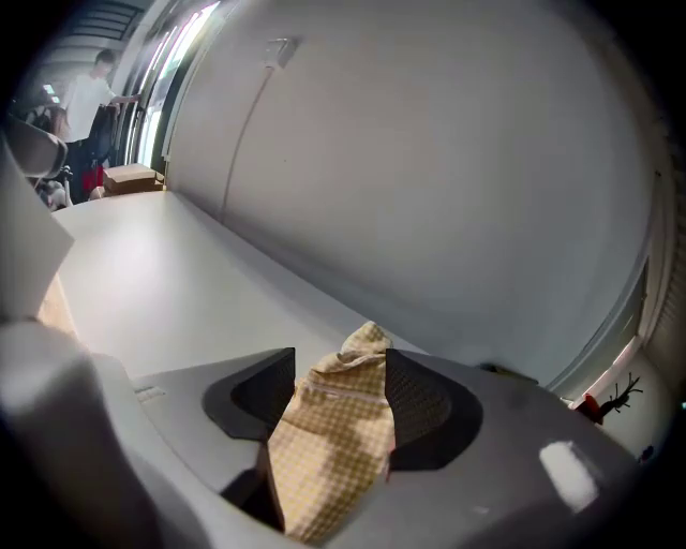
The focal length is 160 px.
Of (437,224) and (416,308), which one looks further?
(416,308)

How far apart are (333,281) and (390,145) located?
0.345 m

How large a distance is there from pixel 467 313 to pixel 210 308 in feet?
1.883

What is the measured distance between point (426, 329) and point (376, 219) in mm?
342

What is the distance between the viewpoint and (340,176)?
0.325m

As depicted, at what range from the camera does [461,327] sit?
0.399 meters

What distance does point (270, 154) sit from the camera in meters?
0.333

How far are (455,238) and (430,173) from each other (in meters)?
0.153

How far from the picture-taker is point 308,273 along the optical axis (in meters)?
0.431

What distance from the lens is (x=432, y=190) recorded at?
29.3 centimetres

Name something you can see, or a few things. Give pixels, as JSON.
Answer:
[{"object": "checked cloth", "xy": [332, 439]}]

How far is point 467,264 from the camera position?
0.332m

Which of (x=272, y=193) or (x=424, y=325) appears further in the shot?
(x=424, y=325)

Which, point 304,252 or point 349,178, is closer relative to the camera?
point 349,178

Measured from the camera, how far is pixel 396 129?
26.1cm

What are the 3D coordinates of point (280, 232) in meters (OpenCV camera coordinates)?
(-0.162, -0.102, 0.404)

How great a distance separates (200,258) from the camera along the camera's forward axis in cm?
24.7

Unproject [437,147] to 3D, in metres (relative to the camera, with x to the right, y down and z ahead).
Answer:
(0.197, -0.253, 0.255)
